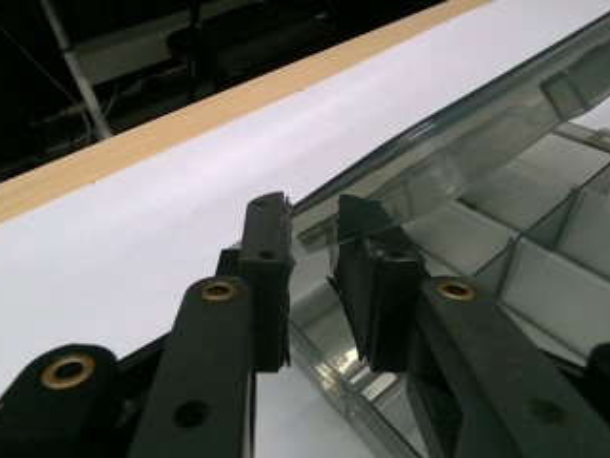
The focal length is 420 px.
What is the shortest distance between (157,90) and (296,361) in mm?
1957

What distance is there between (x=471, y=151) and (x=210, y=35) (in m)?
1.192

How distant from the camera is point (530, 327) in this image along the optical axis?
0.190 m

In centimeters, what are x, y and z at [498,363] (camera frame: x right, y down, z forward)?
(2.6, 1.8, 5.7)

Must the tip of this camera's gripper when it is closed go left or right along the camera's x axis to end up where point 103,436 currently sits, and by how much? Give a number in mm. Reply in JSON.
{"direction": "left", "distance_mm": 31}

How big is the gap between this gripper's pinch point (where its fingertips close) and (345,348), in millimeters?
95

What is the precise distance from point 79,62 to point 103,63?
81 mm

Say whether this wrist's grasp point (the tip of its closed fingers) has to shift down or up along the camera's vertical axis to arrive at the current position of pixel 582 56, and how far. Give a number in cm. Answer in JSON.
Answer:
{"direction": "up", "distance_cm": 4.3}

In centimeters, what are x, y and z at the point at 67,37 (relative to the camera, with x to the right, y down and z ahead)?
(-76.1, -61.4, 128.2)

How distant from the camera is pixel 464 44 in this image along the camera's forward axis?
0.419 metres

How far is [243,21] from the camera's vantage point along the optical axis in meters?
1.182

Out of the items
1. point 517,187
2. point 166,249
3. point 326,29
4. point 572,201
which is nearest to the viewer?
point 572,201

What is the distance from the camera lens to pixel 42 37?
142.2 cm

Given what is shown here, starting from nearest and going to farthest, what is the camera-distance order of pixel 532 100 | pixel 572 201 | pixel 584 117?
1. pixel 532 100
2. pixel 572 201
3. pixel 584 117

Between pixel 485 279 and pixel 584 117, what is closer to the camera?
pixel 485 279

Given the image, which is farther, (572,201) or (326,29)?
(326,29)

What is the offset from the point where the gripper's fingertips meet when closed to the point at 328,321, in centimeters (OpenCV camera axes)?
(0.7, 4.3, 8.9)

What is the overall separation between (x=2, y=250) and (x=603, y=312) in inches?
12.70

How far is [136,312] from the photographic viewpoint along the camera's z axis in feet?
0.704

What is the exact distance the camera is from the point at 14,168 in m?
1.479

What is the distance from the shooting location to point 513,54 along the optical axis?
39.5cm

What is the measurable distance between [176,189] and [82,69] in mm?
1383

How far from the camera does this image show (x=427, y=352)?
0.073 m

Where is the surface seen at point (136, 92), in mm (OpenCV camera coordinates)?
(-786, -635, 1886)

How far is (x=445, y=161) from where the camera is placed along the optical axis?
0.096 meters

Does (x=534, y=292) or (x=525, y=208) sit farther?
(x=525, y=208)

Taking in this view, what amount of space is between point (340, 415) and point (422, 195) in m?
0.112
